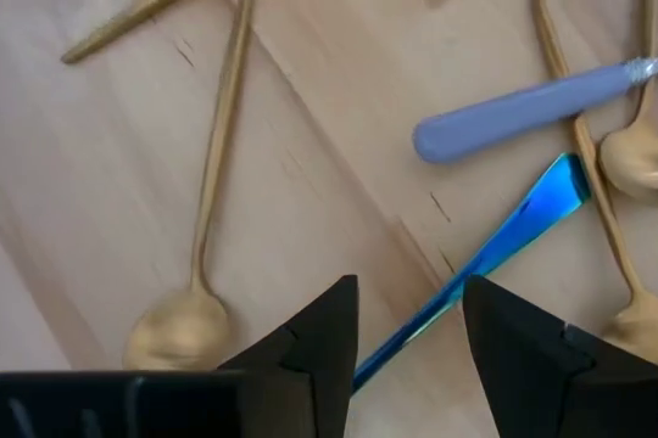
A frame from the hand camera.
From the camera's view, which of left or right makes the statement 'the gold spoon at <654, 329> lies to the ___ of the blue handle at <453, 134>' true? Format: JSON
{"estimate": "right"}
Which of the gold spoon at <654, 329> or the blue handle would a wiper moving upward from the image's bottom border reach sooner? Format: JSON
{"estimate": "the gold spoon"}
If a tape measure were stretched from the blue handle to the gold spoon at <654, 329>, which way would it unroll in the image, left or right? Format: JSON
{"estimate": "right"}
Would rotating the camera to the right push the teal-handled iridescent spoon at <559, 194> further from the centre of view? Format: JSON
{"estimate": "no"}
If this photo were flipped upside down, would the gold spoon at <654, 329> appear below the blue handle? Format: JSON
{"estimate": "no"}
